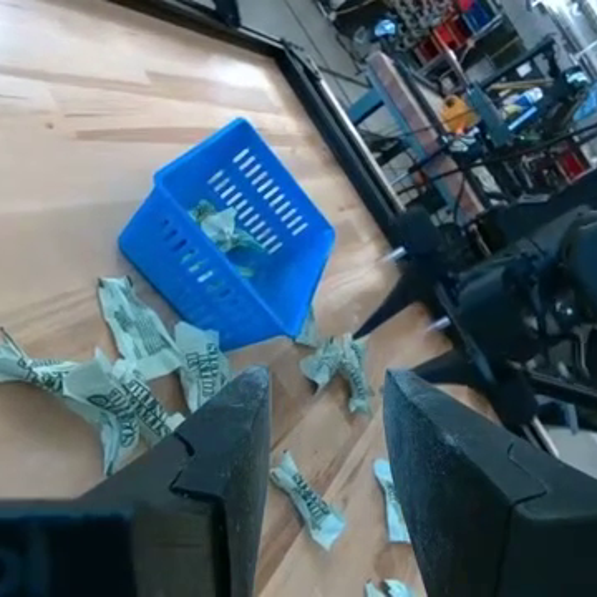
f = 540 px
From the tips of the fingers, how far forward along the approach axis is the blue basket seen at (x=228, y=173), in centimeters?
31.6 cm
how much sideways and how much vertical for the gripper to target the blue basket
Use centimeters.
left by 5.5 cm; up by 0.9 cm
